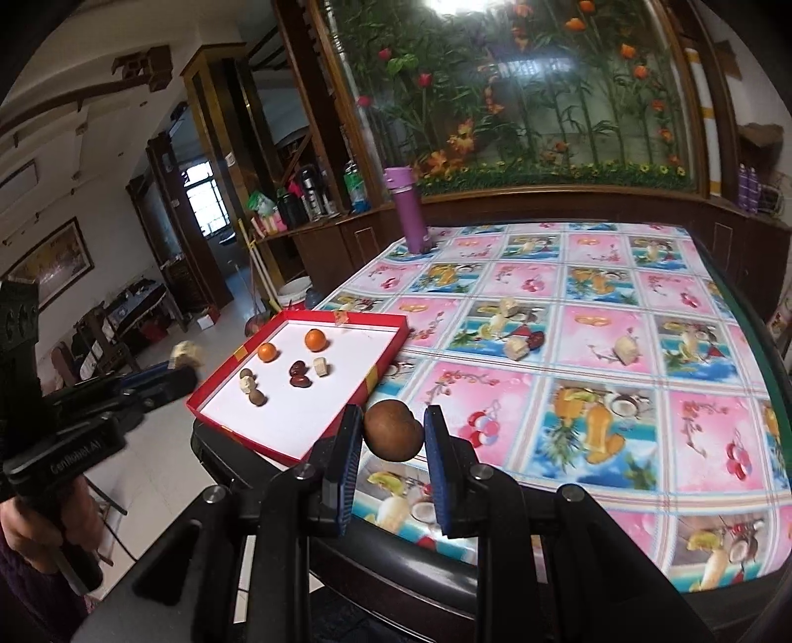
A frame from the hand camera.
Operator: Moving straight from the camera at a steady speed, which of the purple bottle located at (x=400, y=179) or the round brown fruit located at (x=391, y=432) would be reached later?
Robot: The purple bottle
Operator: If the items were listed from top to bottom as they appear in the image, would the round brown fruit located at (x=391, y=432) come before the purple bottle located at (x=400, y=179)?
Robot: No
